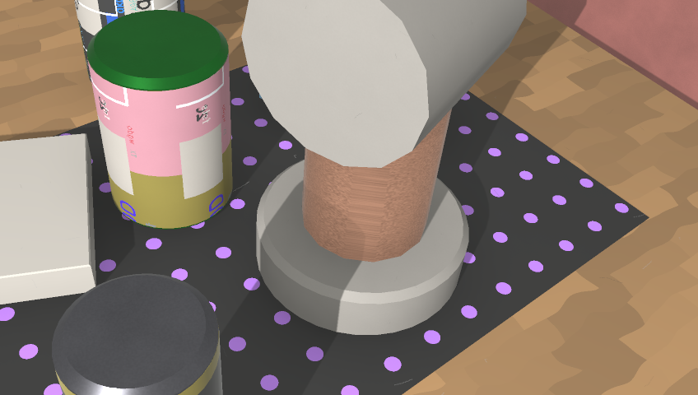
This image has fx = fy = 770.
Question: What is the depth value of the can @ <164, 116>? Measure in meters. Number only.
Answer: 0.399

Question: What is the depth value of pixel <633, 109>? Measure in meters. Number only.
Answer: 0.593

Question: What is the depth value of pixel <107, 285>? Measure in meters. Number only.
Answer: 0.261

